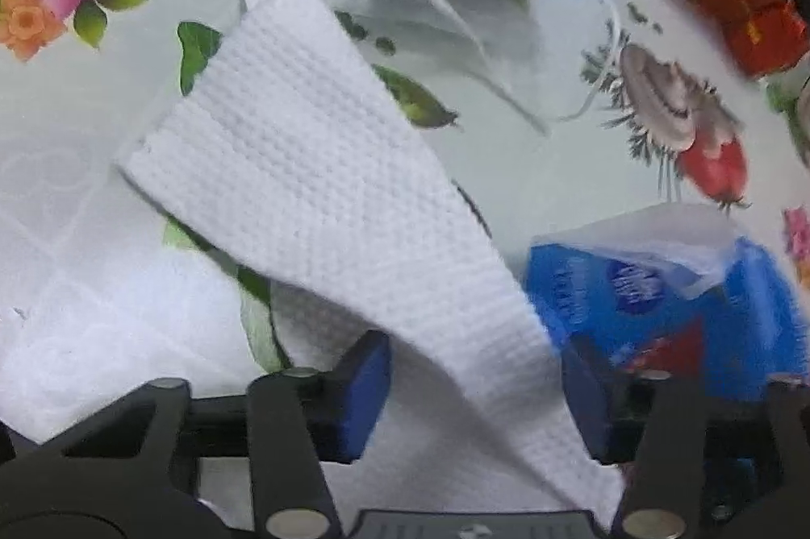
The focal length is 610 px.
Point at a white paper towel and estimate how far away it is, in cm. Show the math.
Location: (288, 156)
Edge pixels: (282, 342), (476, 220)
Apparent size = sqrt((476 - 282)^2 + (342 - 220)^2) = 229 px
Real size: about 6.5 cm
Distance = focal length * real size / apparent size = 610 * 6.5 / 229 = 17.3 cm
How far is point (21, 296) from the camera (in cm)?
12.0
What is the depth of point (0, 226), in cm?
12.1
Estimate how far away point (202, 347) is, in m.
0.146
